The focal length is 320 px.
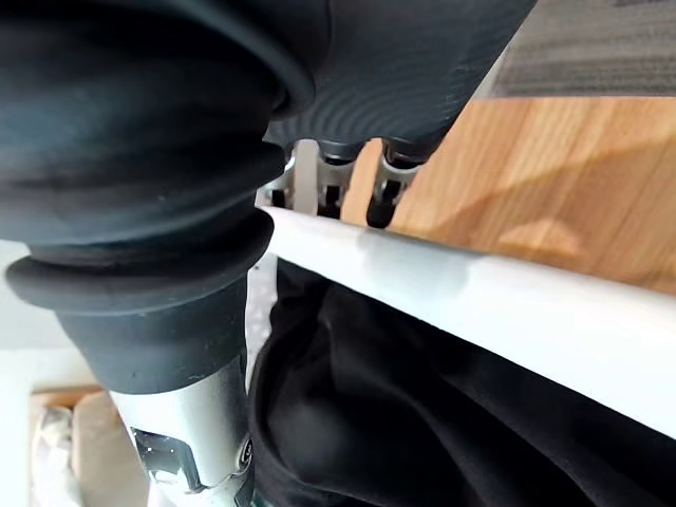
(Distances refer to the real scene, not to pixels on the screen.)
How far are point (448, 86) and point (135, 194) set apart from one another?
0.215 ft

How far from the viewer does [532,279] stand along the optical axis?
0.082 meters

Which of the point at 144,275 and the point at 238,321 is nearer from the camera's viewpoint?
the point at 144,275

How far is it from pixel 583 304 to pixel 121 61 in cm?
9.7

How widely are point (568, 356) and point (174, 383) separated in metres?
0.097

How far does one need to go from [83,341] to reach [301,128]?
0.225ft

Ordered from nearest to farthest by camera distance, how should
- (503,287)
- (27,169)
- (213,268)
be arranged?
(27,169) → (213,268) → (503,287)

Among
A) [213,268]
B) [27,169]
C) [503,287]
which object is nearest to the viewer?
[27,169]

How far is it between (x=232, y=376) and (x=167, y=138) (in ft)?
0.211

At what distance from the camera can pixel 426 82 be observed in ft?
0.221

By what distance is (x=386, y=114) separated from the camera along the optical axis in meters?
0.078

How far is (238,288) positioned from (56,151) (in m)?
0.043

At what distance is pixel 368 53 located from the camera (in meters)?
0.056

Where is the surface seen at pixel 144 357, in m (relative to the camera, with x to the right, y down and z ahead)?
(-0.042, 0.020, 0.073)

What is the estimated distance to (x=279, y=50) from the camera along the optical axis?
0.047 meters

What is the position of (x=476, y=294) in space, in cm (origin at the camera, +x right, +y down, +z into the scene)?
(4.1, 0.7, 8.9)

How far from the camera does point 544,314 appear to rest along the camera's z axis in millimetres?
79

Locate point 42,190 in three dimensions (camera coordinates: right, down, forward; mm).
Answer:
(-38, -10, 43)

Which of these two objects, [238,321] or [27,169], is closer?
[27,169]

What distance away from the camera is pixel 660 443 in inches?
3.45

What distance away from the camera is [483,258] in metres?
0.093

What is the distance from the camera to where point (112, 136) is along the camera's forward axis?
4.1 cm

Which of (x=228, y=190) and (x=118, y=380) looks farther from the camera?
(x=118, y=380)
